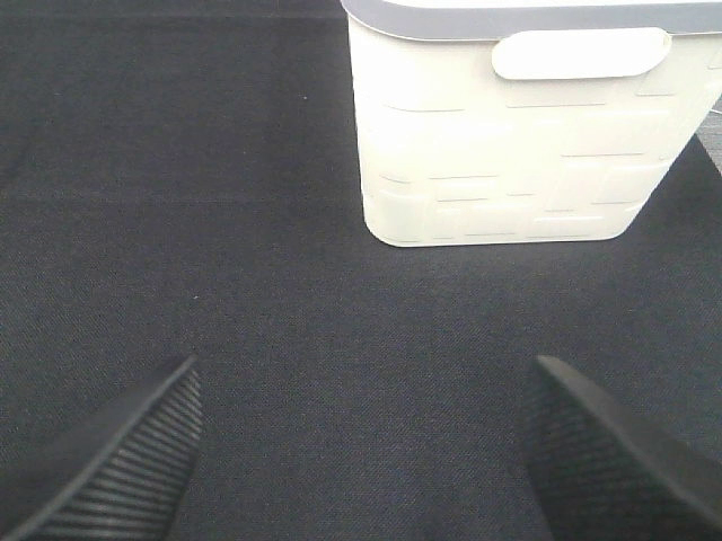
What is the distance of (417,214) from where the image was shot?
0.388m

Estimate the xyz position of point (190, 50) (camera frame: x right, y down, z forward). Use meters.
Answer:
(-0.175, -0.205, 0.580)

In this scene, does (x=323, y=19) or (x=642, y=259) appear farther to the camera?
(x=323, y=19)

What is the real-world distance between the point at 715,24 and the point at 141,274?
0.374 metres

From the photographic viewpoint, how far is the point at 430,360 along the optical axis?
0.368 meters

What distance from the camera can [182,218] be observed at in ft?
1.450

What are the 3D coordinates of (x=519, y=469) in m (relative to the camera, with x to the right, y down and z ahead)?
(0.090, 0.125, 0.325)

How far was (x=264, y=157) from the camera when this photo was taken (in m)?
0.486

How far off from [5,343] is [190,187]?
171 millimetres

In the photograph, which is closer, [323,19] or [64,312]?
[64,312]

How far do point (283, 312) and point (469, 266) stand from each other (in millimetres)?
139

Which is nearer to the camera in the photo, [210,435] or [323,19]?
[210,435]

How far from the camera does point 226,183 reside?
18.36 inches

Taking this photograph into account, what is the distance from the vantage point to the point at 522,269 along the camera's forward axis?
41.4 cm

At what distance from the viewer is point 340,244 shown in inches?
16.87

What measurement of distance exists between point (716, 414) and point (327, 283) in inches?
10.15

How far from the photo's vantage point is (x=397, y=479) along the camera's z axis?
1.055ft

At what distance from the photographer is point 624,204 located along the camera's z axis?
0.389 m

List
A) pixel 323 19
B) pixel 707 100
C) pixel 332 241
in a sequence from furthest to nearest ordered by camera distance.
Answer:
pixel 323 19
pixel 332 241
pixel 707 100

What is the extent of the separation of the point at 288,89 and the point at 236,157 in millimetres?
101

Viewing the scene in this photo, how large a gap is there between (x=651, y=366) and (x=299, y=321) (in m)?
0.230

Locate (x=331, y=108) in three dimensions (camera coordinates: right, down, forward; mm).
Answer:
(-28, -132, 526)

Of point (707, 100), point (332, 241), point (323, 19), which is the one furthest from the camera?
point (323, 19)
